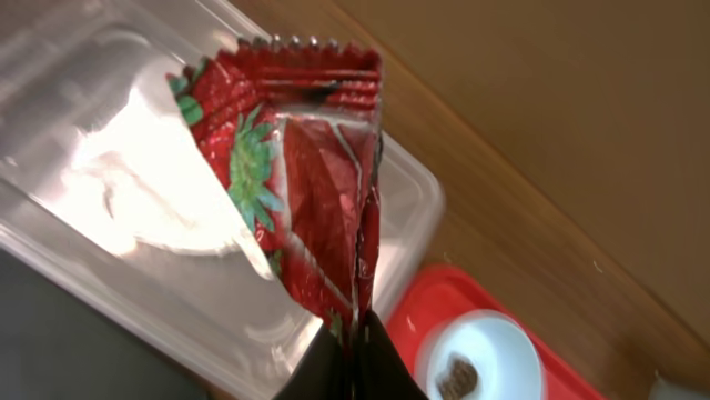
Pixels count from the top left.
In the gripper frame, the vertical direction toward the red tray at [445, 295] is down.
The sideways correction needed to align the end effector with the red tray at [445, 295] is 9 cm to the right.
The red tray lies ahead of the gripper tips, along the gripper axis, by 21 cm.
